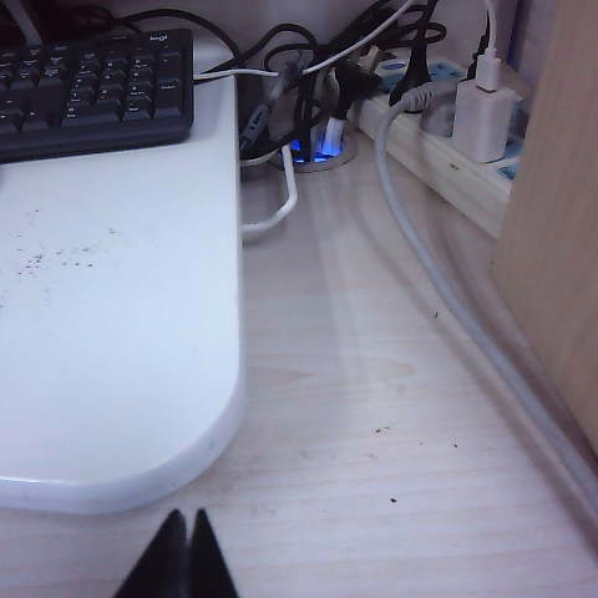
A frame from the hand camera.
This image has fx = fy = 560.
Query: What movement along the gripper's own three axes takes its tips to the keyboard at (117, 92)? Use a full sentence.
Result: The keyboard is 3.2 inches left, 0.1 inches up and 12.7 inches forward.
